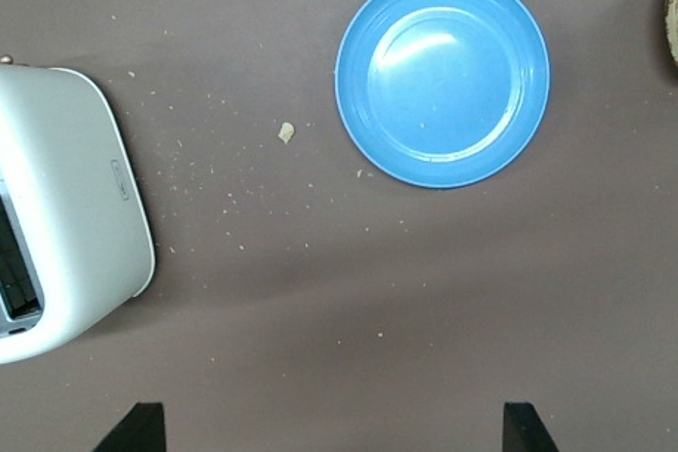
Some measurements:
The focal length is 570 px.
(1) Does the blue plate at pixel (442, 67) come after or before the image centre in a left-to-right scan?
Solution: After.
(2) Turning the image 90 degrees counterclockwise, in which half would the toaster land, bottom or top?
Solution: Bottom.
(3) To tow the blue plate at pixel (442, 67) further from the centre of the photo, which side of it should the rope be tied to, left or right?
Solution: Right.
